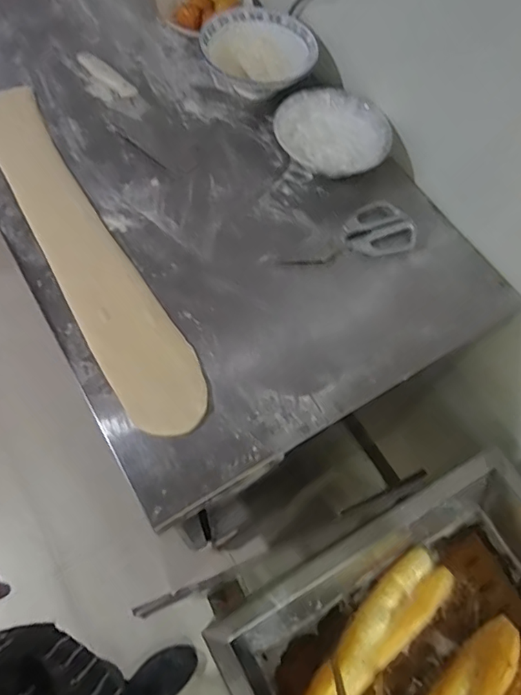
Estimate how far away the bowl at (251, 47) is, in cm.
89.0
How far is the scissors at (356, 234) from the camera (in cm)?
75.8
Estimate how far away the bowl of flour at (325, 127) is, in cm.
81.9
